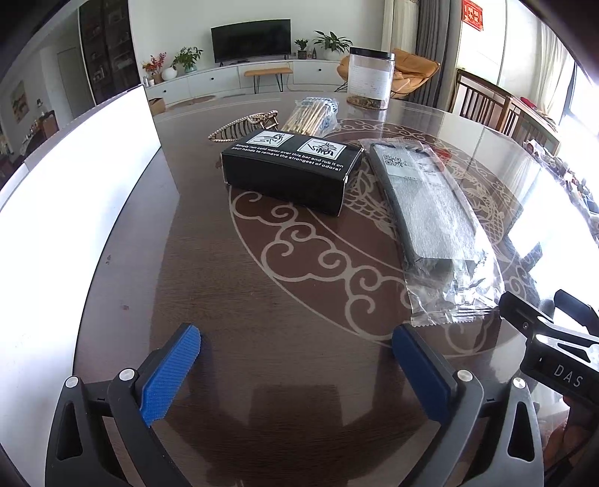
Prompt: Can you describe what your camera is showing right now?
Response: I see a glossy brown table with a decorative pattern, holding several small items including a box, a jar and a plastic-wrapped object, with a living room behind it.

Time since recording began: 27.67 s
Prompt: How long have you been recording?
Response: I have been recording for 27.67 s.

Prompt: In terms of distance to the camera, which is greater: the gold hair clip @ column 243, row 126 or the black printed box @ column 292, row 169?
Response: Probably the gold hair clip.

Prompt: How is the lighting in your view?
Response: Bright, with reflections on the table

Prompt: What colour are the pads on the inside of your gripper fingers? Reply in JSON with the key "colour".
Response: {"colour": "blue"}

